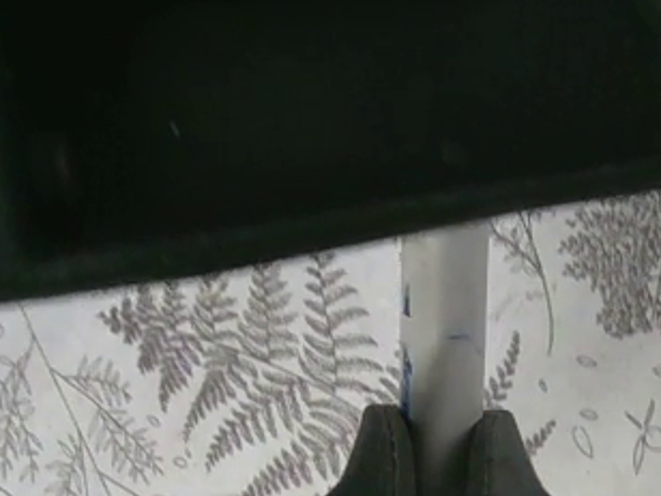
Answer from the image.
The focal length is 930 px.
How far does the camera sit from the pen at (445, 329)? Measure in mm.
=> 129 millimeters
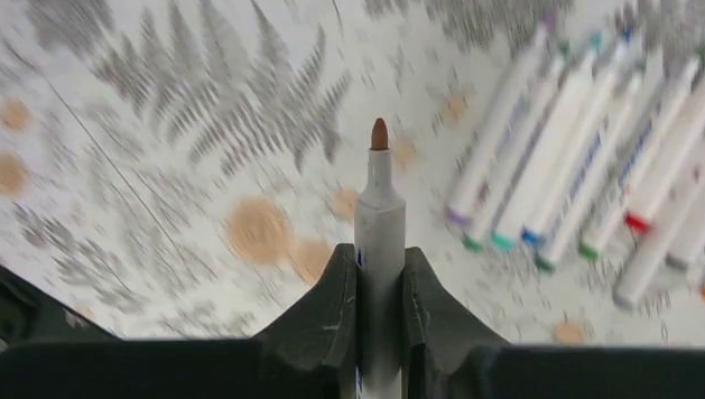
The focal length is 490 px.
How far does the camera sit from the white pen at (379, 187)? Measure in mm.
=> 120 millimeters
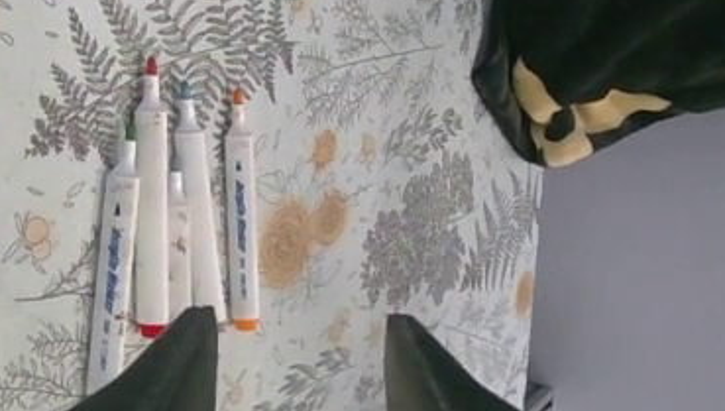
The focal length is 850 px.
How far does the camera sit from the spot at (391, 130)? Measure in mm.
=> 501 millimeters
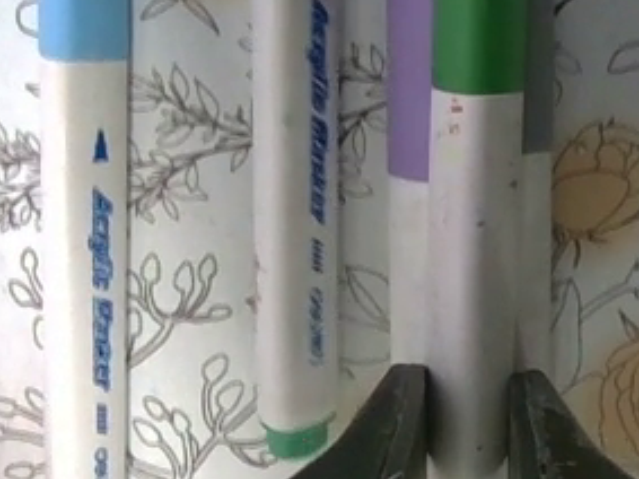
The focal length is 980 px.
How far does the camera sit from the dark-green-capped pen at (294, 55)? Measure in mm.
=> 141 millimeters
